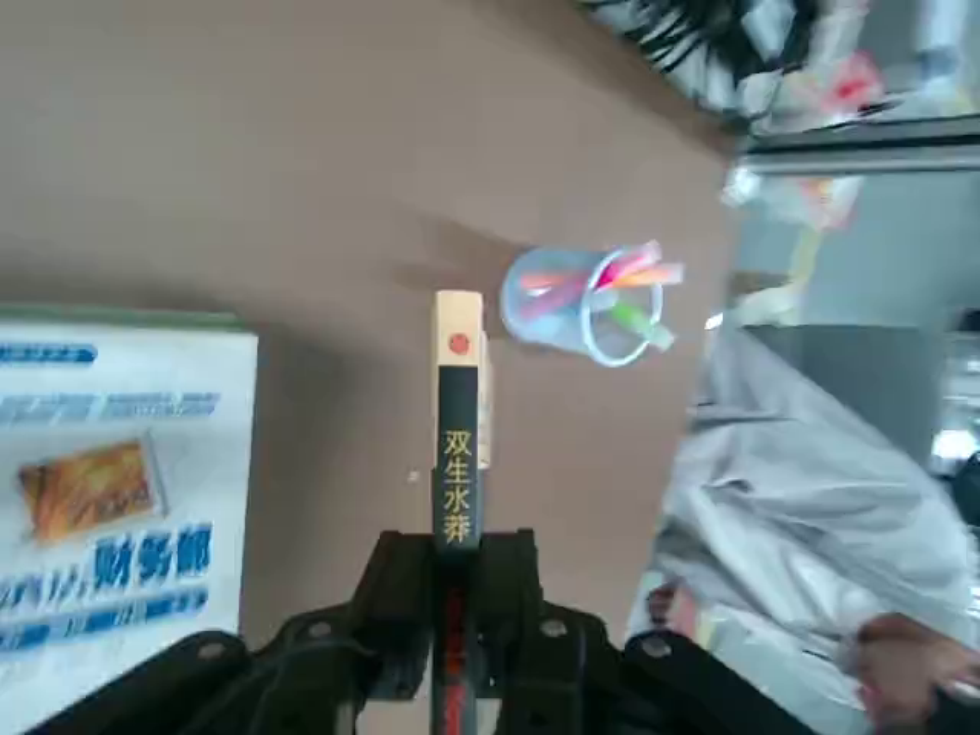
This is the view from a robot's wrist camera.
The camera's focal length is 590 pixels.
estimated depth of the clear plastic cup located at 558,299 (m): 0.448
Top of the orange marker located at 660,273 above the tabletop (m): 0.117
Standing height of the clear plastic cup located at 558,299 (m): 0.104
